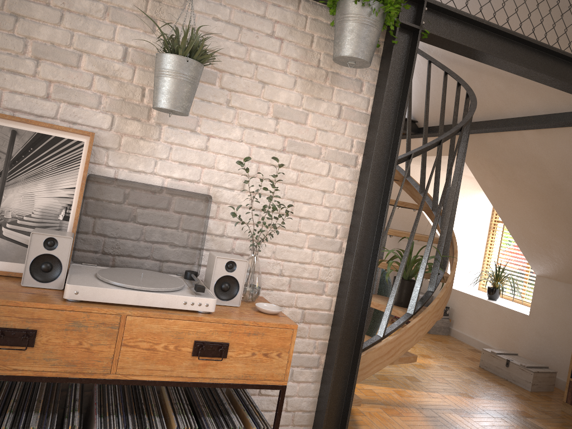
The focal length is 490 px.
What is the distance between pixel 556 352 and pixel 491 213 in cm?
242

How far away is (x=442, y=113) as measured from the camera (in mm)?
4033

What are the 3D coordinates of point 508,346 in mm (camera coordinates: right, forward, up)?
(2614, 5811, -1798)

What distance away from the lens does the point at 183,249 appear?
2.12 meters

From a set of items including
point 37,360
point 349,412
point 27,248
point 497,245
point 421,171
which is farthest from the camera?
point 497,245

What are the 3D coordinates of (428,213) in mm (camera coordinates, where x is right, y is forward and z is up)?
(1171, 4078, -162)

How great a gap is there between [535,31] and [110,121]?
2955 mm

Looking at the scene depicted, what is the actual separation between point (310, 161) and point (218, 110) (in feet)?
1.63

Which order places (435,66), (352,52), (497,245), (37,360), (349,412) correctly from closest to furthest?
(37,360) < (352,52) < (349,412) < (435,66) < (497,245)

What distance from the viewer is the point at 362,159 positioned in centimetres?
244

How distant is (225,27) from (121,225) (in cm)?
96

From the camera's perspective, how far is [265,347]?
1.82 metres

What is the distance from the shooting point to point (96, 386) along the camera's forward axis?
1.93 m

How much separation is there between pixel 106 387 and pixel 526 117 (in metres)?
3.68

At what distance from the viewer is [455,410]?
156 inches

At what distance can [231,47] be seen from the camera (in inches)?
85.5

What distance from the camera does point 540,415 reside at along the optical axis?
421 centimetres

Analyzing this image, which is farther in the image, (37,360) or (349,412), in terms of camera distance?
(349,412)

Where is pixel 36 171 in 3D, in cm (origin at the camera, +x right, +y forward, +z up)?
(-94, 187, 8)

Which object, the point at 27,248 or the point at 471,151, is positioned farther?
the point at 471,151

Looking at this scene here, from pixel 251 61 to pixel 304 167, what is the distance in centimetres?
54

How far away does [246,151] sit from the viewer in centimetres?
222

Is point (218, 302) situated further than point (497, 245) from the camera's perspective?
No
